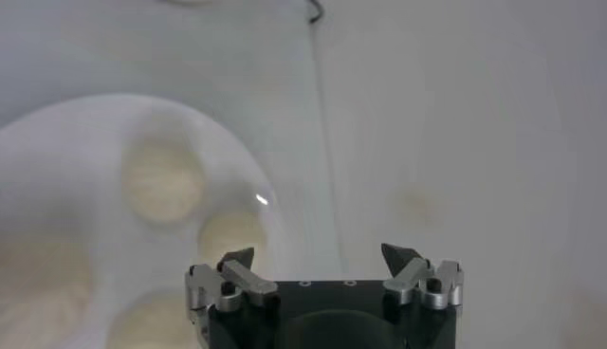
(1) What is the depth value of the baozi seen at column 162, row 179? Reply in plain English.
Solution: Looks like 0.323 metres.
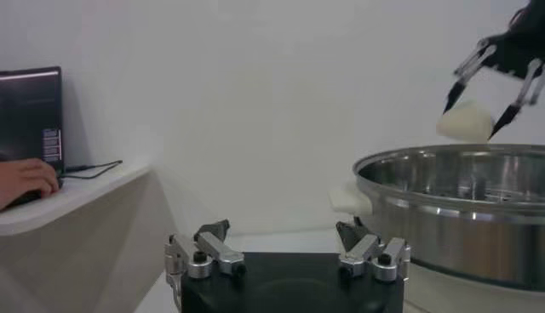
(2) What is the depth value of the surface at column 196, row 61? Reply in plain English.
Solution: Looks like 0.653 metres.
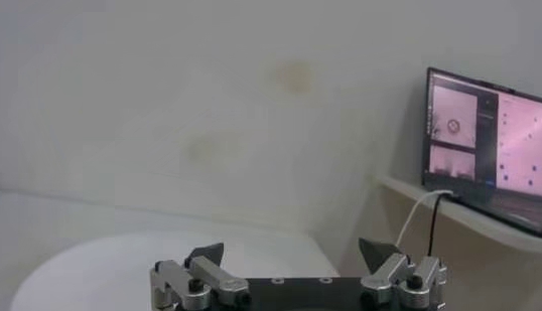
(3) What is the depth value of the plate seen at column 85, row 281? Reply in plain English.
Solution: Looks like 0.376 metres.
